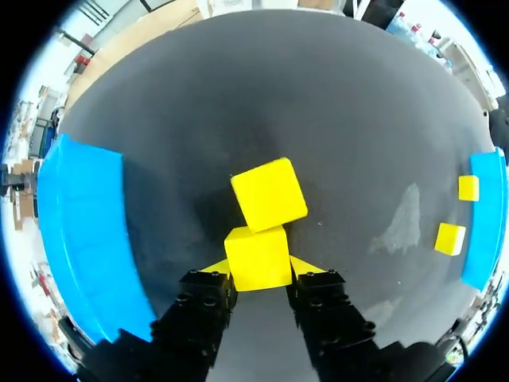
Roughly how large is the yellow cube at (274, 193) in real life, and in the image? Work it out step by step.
Real size ≈ 2.8 cm
Endpoints: (240, 206), (298, 185)
Size in the image = √((298 - 240)² + (206 - 185)²) = 62 px
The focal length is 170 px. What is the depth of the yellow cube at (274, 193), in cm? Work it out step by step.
Distance from the camera = focal length · real size / size in the image = 170 · 2.8 / 62 = 7.7 cm
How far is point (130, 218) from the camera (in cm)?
11.3
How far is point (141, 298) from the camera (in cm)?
10.6
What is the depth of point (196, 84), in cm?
10.8
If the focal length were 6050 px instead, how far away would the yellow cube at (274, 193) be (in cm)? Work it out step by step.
Distance from the camera = focal length · real size / size in the image = 6050 · 2.8 / 62 = 273.2 cm
